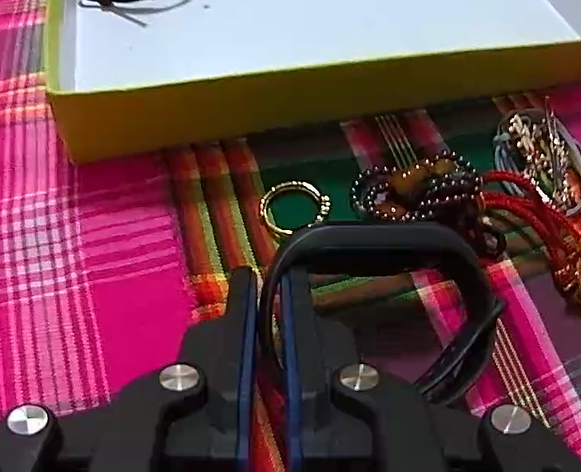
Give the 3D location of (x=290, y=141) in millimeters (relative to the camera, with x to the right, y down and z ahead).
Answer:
(0, -34, 177)

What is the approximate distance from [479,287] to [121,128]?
12.0 cm

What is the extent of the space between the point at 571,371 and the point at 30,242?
185 mm

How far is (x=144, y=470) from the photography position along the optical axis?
58 millimetres

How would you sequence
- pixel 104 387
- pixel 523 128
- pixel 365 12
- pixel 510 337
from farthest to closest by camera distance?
pixel 365 12 → pixel 523 128 → pixel 510 337 → pixel 104 387

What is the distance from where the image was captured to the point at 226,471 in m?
0.067

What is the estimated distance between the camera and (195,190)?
0.162 meters

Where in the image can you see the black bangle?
(385,243)

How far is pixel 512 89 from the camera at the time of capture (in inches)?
7.91

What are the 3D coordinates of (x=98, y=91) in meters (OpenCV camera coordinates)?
(-0.057, -0.042, 0.133)

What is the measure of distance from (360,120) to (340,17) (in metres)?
0.062

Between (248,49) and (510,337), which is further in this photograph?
(248,49)

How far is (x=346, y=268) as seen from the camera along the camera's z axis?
0.131m

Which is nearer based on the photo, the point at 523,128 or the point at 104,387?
the point at 104,387

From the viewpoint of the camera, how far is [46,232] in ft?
0.482

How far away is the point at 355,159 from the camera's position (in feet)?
0.582

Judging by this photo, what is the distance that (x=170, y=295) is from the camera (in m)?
0.144

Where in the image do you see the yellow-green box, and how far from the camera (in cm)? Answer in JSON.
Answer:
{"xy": [338, 91], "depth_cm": 16.5}

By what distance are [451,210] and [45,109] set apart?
0.507ft
